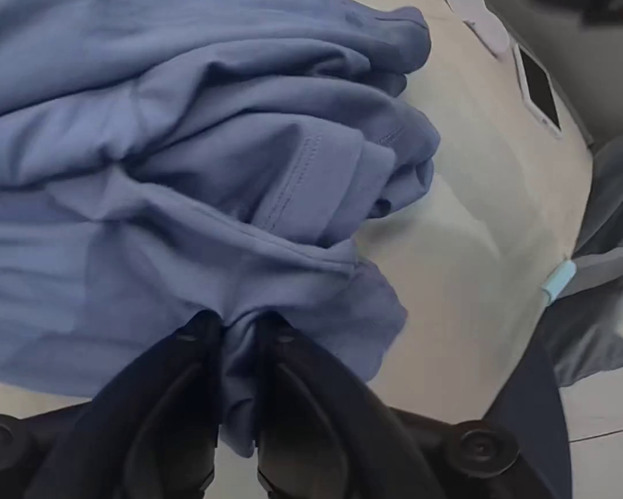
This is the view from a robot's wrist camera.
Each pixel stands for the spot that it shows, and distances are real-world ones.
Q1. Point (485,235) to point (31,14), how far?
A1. Just about 28.4 cm.

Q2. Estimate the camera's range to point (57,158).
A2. Estimated at 8.5 cm.

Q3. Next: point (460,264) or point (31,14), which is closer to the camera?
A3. Looks like point (31,14).

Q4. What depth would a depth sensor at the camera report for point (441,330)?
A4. About 17.4 cm from the camera.

